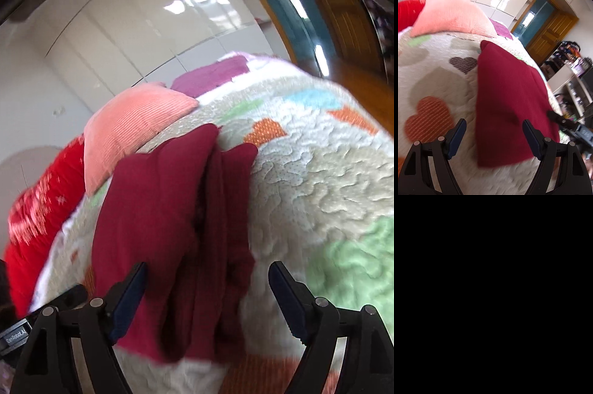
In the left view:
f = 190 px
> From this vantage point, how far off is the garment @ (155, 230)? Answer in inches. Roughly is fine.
5in
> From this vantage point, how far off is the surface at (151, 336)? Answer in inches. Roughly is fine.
4in
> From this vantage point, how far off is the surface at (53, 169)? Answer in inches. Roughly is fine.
22in
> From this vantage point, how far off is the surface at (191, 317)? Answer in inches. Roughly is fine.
4in
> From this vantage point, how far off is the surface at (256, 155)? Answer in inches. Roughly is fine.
8in
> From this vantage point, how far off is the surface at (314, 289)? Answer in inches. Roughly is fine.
3in
